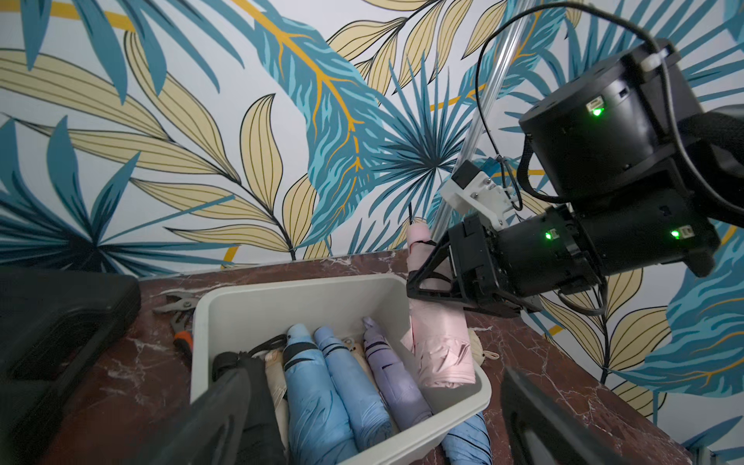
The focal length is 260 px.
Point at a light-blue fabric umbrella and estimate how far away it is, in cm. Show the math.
Location: (466, 443)
Edges: (443, 449), (488, 437)
Size in pixels = √((488 - 443)² + (449 - 437)²) = 47 px
Real size ≈ 6.8 cm
Depth = focal length · real size / size in pixels = 260 · 6.8 / 47 = 37.6 cm
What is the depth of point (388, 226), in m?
0.842
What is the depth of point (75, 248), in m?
0.425
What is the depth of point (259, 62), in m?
0.461
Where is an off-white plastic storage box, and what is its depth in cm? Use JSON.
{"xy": [241, 315], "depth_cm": 32.3}
